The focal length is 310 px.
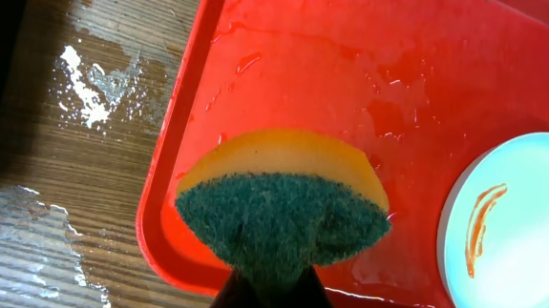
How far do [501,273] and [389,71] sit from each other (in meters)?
0.210

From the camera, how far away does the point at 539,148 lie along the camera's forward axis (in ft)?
0.886

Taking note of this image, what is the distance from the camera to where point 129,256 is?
214 millimetres

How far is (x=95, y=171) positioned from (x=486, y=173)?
1.018ft

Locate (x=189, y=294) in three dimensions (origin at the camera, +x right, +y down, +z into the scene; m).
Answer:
(-0.061, 0.101, 0.224)

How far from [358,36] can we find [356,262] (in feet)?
0.586

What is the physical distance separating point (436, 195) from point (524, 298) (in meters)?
0.139

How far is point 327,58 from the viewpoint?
23.5 centimetres

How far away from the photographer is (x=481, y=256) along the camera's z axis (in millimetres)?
271

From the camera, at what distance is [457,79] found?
259mm

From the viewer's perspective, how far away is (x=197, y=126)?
0.217m

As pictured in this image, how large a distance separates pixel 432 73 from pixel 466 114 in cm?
4.7

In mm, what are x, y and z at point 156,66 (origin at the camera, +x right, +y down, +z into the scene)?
(-81, -60, 212)

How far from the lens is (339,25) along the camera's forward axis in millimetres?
235

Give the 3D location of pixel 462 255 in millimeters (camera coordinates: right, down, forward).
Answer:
(163, 88, 267)

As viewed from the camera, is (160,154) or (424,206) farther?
(424,206)

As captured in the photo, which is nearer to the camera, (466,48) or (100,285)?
(100,285)

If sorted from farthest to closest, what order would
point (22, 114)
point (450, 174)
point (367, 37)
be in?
point (450, 174)
point (367, 37)
point (22, 114)

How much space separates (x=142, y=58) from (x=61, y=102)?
0.059 meters

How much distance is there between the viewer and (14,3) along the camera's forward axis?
18.1 cm

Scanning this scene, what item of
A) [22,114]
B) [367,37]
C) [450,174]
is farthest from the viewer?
[450,174]

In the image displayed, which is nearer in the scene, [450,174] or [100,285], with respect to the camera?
[100,285]

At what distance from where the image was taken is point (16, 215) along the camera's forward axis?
19.8cm
